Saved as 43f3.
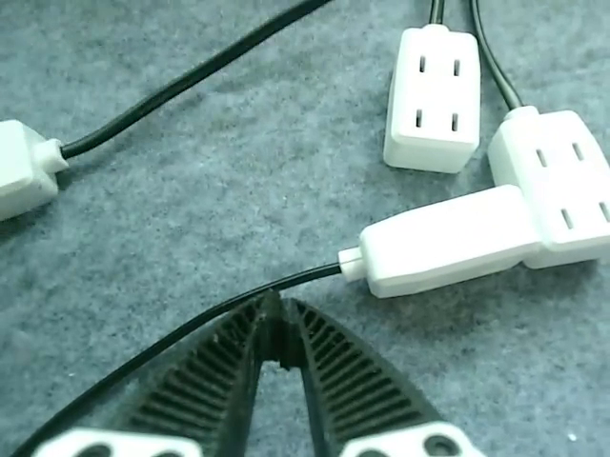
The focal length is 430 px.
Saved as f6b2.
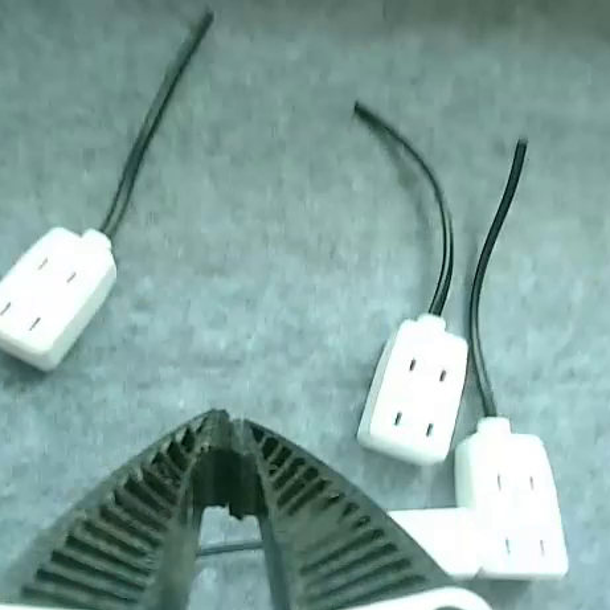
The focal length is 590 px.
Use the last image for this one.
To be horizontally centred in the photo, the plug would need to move right.
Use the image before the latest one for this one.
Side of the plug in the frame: right.
